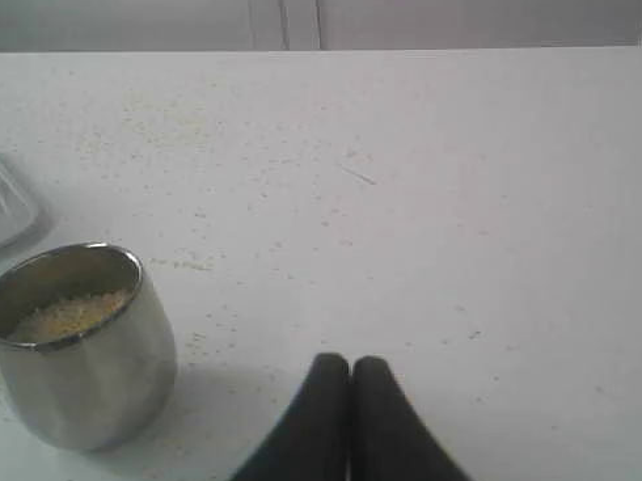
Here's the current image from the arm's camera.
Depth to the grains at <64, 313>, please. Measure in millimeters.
The grains at <64, 313> is at a depth of 318 millimeters.

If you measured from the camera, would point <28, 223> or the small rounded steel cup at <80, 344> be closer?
Of point <28, 223> and the small rounded steel cup at <80, 344>, the one in front from the camera's view is the small rounded steel cup at <80, 344>.

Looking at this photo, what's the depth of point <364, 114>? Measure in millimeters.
In this image, the depth of point <364, 114> is roughly 584 millimeters.

